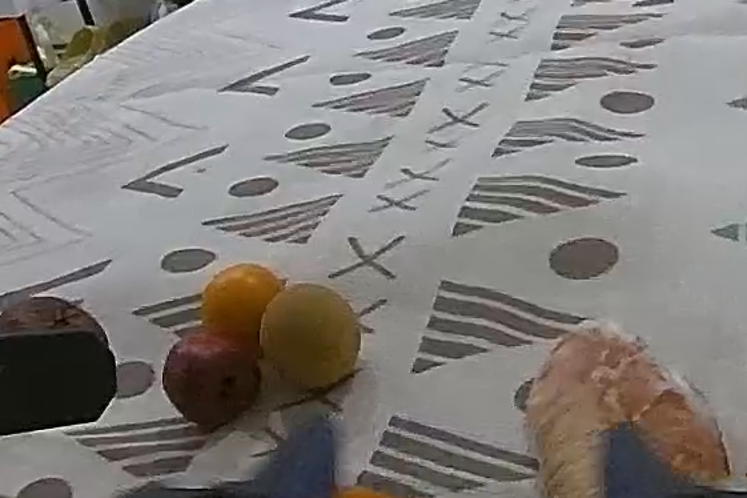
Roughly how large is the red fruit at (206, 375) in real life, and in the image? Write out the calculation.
Real size ~ 2.5 cm
Opposite edges: (174, 343), (244, 412)
Apparent size = sqrt((244 - 174)**2 + (412 - 343)**2) = 98 px
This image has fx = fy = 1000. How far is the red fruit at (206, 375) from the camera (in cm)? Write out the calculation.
Distance from the camera = focal length * real size / apparent size = 1000 * 2.5 / 98 = 25.5 cm
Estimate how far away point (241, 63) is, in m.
0.469
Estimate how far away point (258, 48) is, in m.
0.484
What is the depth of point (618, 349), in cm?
21.2
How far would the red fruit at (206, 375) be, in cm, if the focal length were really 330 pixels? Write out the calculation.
Distance from the camera = focal length * real size / apparent size = 330 * 2.5 / 98 = 8.4 cm
